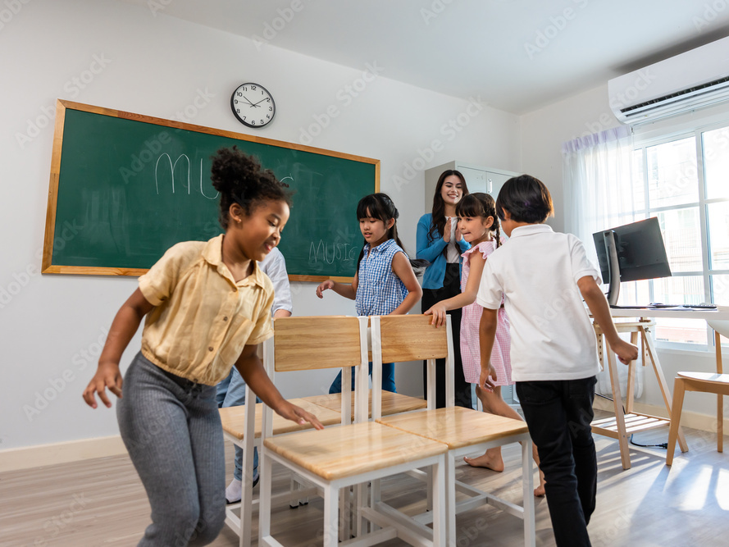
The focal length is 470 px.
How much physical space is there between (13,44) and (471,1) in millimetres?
2565

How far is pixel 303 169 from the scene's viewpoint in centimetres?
341

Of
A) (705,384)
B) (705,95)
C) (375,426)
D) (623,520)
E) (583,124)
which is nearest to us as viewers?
(375,426)

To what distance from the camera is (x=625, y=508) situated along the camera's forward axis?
6.32ft

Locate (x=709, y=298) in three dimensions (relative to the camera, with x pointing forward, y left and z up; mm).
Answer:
(3313, -2502, -178)

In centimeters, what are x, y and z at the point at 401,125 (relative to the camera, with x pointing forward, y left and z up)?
(392, -31, 124)

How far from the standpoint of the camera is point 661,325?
3611mm

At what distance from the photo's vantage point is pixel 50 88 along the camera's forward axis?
105 inches

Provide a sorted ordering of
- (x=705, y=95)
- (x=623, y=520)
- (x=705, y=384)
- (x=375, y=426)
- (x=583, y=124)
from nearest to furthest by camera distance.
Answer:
(x=375, y=426) → (x=623, y=520) → (x=705, y=384) → (x=705, y=95) → (x=583, y=124)

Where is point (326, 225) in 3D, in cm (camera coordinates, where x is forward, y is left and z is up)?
(349, 28, 35)

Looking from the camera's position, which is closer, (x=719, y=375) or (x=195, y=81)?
(x=719, y=375)

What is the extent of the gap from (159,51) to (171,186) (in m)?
0.83

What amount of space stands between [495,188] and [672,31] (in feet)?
5.29

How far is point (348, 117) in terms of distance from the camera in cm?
365

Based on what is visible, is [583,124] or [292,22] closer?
[292,22]

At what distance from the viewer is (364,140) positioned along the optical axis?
3710mm

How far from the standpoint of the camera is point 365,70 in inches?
146

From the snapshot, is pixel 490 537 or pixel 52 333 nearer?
pixel 490 537

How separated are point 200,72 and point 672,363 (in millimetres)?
3923

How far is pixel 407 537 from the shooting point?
1485mm

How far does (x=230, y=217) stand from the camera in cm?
114

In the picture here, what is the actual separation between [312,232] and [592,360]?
2.35 meters

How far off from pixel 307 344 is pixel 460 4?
8.01 feet
